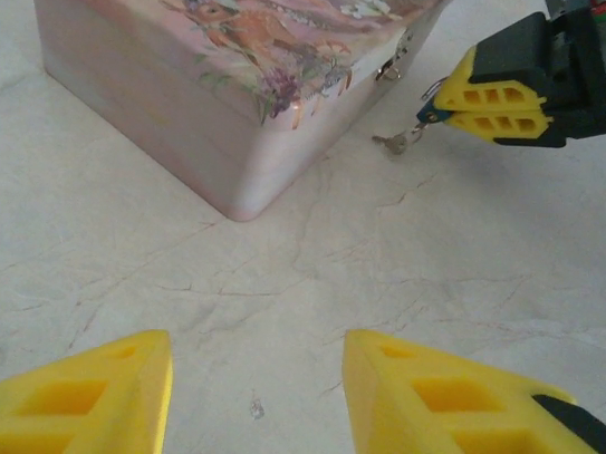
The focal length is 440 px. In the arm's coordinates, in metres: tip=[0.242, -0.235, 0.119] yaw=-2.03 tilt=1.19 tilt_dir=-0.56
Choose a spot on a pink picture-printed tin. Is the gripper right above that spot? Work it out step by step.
Pink picture-printed tin: at (229, 40)
Where the gripper would land: (189, 451)
Error right in the picture: about -0.009 m, ignoring height (the point only appears right of the landing spot because of the viewpoint)
Error up in the picture: about 0.143 m
Picture right, in the arm's axes = (cos(yaw), sin(yaw)) = (cos(-2.03), sin(-2.03)) = (-0.443, -0.896)
Picture up, in the arm's axes = (-sin(yaw), cos(yaw)) = (0.896, -0.443)
Move = error right * picture right + error up * picture up = -0.009 * (-0.443, -0.896) + 0.143 * (0.896, -0.443) = (0.132, -0.055) m
New position = tip + move = (0.242, -0.235) + (0.132, -0.055) = (0.374, -0.290) m
Length of the move = sqrt(0.132^2 + (-0.055)^2) = 0.143 m
Lined up (within 0.02 m)? 0.143 >= 0.02, so no
